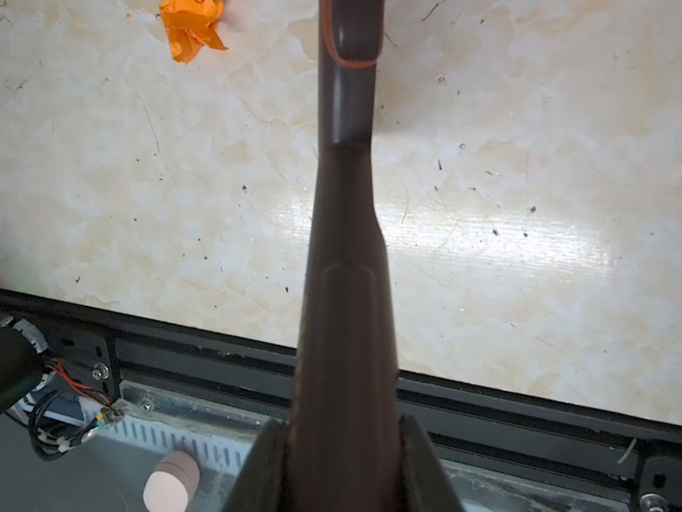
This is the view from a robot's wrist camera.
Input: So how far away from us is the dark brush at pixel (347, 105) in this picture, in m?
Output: The camera is 0.132 meters from the dark brush at pixel (347, 105).
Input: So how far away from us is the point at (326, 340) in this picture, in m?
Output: The camera is 0.094 meters from the point at (326, 340).
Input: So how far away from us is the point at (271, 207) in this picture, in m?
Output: The camera is 0.329 meters from the point at (271, 207).
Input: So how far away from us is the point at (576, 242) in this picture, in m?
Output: The camera is 0.275 meters from the point at (576, 242).
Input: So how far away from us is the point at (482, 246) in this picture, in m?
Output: The camera is 0.293 meters from the point at (482, 246).
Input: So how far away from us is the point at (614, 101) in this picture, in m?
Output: The camera is 0.238 meters from the point at (614, 101).
